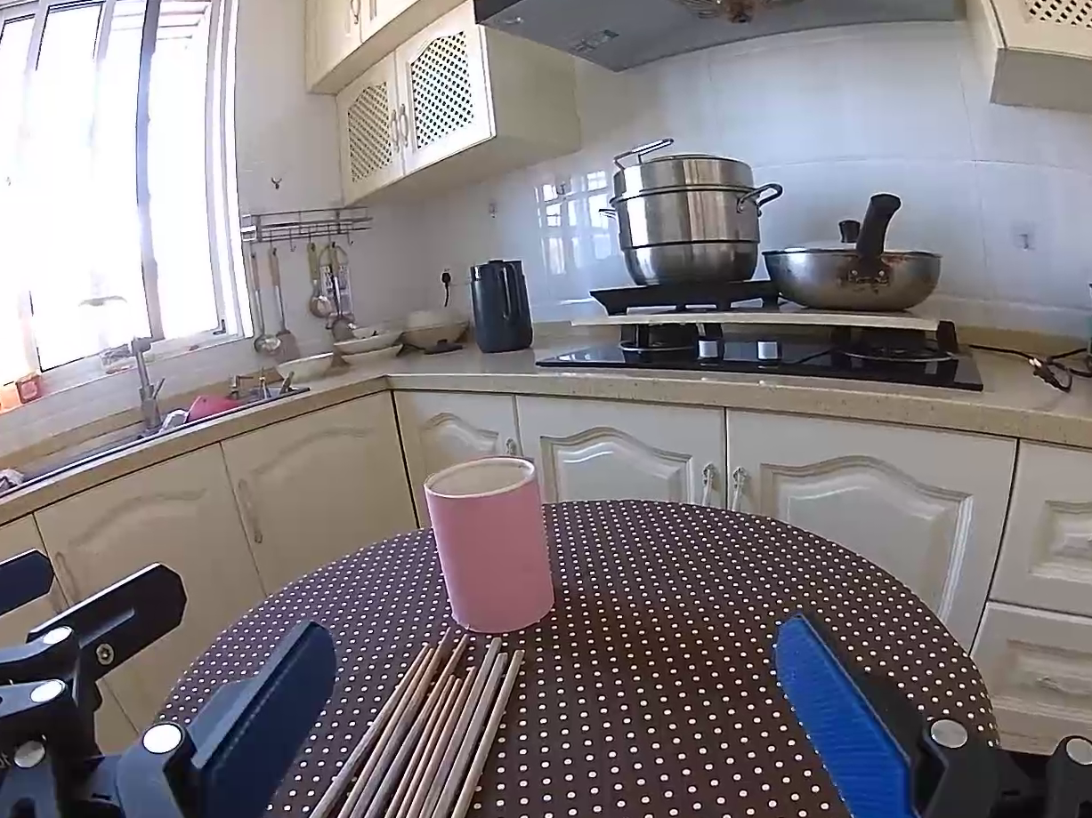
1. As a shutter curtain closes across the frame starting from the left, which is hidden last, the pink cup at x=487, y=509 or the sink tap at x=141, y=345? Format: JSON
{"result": "the pink cup"}
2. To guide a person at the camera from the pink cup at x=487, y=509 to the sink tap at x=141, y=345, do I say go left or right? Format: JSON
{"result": "left"}
